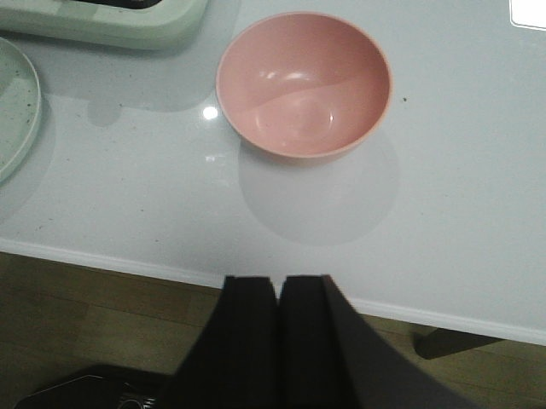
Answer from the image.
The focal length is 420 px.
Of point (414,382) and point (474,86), point (414,382) is higher.
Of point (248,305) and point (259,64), point (248,305) is higher.
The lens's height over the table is 32.1 centimetres.
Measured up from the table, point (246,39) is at 5.8 centimetres.
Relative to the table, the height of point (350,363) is 24.2 centimetres.
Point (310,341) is 23.2 centimetres above the table.
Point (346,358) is 24.1 centimetres above the table.
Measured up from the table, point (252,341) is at 23.5 centimetres.
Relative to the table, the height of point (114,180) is 0.0 centimetres.
